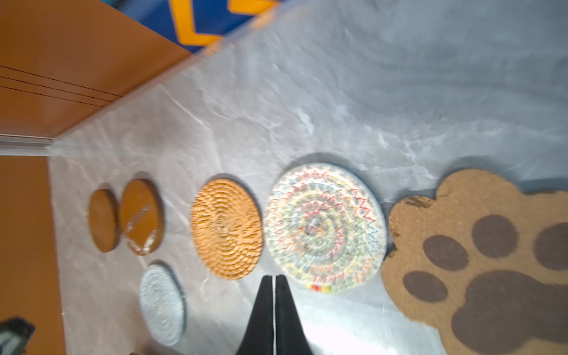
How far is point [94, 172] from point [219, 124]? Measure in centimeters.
34.4 centimeters

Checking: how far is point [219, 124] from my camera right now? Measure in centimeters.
23.2 centimeters

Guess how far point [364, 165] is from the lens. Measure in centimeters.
15.8 centimeters

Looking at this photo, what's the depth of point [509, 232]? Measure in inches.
4.6 inches

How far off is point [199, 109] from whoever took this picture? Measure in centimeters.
24.7 centimeters

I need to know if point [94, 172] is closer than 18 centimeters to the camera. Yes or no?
no

